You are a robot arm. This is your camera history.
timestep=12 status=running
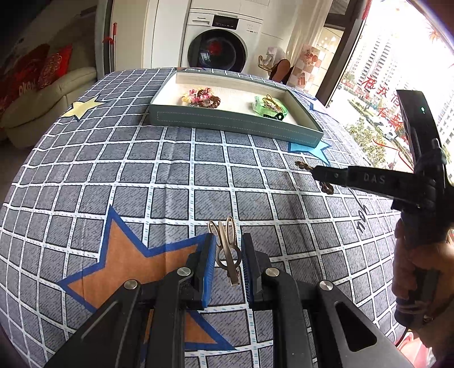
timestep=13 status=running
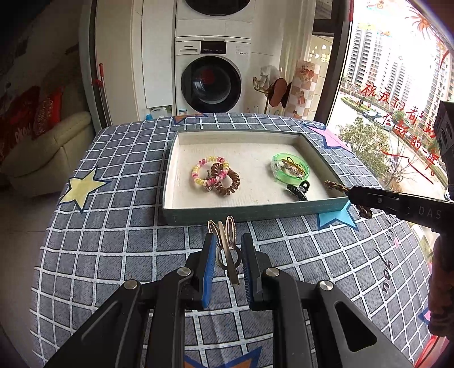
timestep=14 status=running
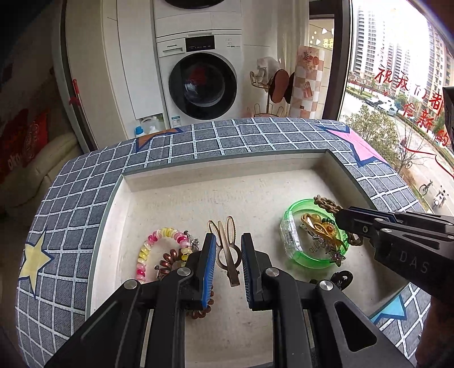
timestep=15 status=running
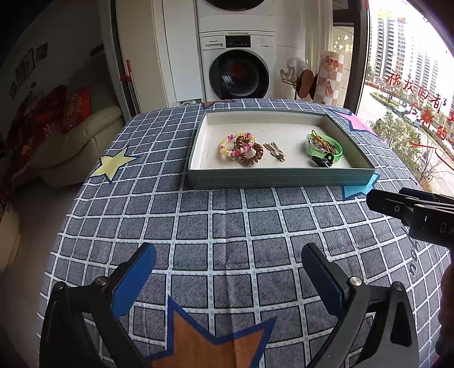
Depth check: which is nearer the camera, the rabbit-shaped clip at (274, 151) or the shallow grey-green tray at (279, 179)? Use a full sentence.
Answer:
Checking the rabbit-shaped clip at (274, 151) against the shallow grey-green tray at (279, 179), the one with less depth is the shallow grey-green tray.
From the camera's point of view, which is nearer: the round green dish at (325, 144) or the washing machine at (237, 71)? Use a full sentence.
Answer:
The nearer to the camera, of the round green dish at (325, 144) and the washing machine at (237, 71), is the round green dish.
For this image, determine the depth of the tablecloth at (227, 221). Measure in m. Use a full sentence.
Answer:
From the look of it, the tablecloth at (227, 221) is 0.210m from the camera.
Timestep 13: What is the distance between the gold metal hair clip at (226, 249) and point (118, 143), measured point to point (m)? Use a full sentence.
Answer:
The distance of the gold metal hair clip at (226, 249) from point (118, 143) is about 0.407m.
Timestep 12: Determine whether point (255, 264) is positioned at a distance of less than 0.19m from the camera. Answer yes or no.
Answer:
yes
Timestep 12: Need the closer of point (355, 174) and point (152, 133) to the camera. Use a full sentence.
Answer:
Of point (355, 174) and point (152, 133), the lower depth value goes to point (355, 174).
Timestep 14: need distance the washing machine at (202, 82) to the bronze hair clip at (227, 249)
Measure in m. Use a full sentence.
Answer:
Measured in 3D, the distance from the washing machine at (202, 82) to the bronze hair clip at (227, 249) is 1.193m.
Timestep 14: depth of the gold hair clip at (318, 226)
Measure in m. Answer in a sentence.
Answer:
The distance from the camera to the gold hair clip at (318, 226) comes out to 0.141m.
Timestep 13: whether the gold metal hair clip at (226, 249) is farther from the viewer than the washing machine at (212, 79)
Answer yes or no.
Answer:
no
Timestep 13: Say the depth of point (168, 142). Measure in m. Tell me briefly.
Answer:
Point (168, 142) has a depth from the camera of 0.375m.
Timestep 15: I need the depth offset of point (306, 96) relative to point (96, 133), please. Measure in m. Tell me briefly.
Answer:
Relative to point (96, 133), point (306, 96) is further back by 0.267m.
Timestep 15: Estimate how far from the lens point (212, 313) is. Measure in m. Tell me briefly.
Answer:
Point (212, 313) sits 0.137m from the camera.
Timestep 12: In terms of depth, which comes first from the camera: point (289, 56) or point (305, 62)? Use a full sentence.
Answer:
Of point (305, 62) and point (289, 56), the one nearer the lens is point (305, 62).
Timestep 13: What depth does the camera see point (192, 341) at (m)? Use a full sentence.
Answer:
Seen from the camera, point (192, 341) lies at a depth of 0.129m.
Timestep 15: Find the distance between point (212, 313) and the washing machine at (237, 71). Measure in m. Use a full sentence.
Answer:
Between point (212, 313) and the washing machine at (237, 71), the distance is 1.447m.
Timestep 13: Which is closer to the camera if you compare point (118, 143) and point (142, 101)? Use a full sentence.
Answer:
Between point (118, 143) and point (142, 101), the lens is nearest to point (118, 143).
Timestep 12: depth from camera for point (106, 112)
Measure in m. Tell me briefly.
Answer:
Measured from the camera, point (106, 112) is 0.245m away.
